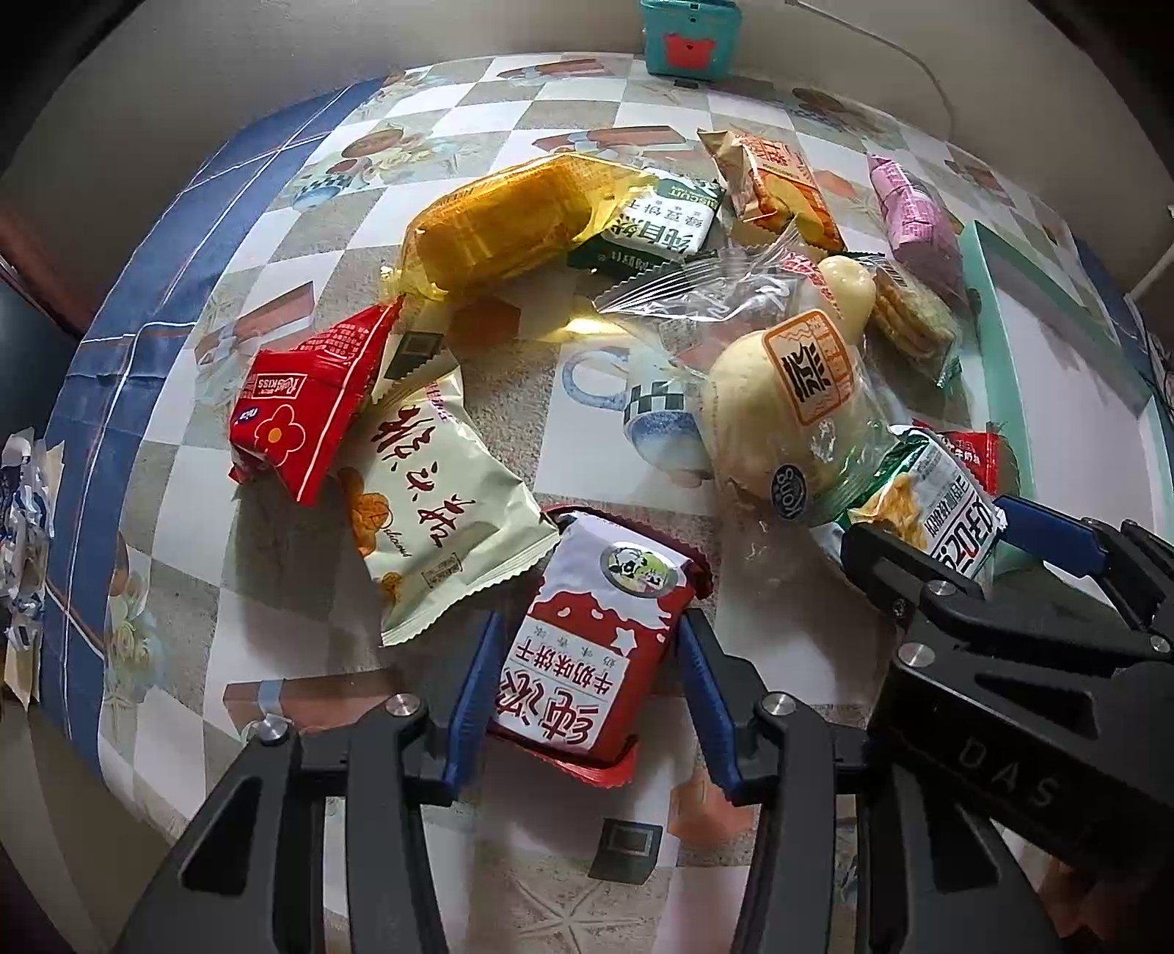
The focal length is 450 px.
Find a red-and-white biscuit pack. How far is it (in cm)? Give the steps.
Location: (588, 647)
Endpoints: (525, 617), (655, 672)
Apparent span = sqrt((655 - 525)^2 + (672 - 617)^2) = 141 px
Real span ≈ 3.7 cm
Depth = focal length * real span / apparent span = 450 * 3.7 / 141 = 11.8 cm
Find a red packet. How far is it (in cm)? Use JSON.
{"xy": [299, 398], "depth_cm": 11.9}
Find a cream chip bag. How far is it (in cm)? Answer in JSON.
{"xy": [442, 525], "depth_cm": 13.1}
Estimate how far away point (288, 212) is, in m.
0.212
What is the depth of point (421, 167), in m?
0.213
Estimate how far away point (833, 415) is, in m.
0.118
